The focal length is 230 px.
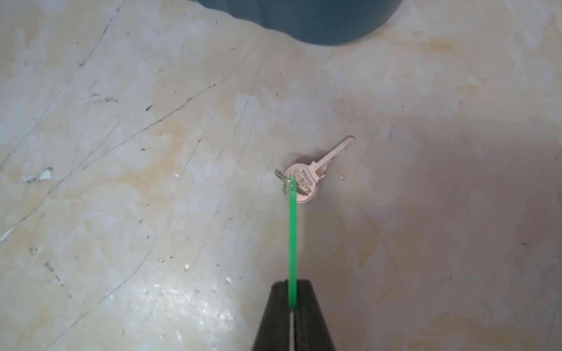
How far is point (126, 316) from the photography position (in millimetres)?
114

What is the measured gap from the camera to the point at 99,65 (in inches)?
4.92

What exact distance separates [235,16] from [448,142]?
0.418 feet

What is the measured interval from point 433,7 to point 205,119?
134mm

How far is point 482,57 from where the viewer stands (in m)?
0.11

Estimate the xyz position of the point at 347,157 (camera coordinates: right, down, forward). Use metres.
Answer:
(0.034, -0.009, 0.114)

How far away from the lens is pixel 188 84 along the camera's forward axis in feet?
0.40

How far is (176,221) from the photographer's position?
0.12 m

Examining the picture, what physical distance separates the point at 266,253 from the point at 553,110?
161 millimetres

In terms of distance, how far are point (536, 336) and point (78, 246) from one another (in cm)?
22.4

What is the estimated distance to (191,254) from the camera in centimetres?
11.5

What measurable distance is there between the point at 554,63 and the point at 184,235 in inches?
8.15

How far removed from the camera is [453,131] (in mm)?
112

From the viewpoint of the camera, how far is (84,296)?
11.6cm

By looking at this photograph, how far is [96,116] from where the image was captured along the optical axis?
123 millimetres

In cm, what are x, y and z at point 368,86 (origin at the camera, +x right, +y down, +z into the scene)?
(4.6, -4.3, 11.6)

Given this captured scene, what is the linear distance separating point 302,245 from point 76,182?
0.390ft

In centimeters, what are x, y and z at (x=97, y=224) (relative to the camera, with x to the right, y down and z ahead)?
(-9.2, 2.3, 11.8)
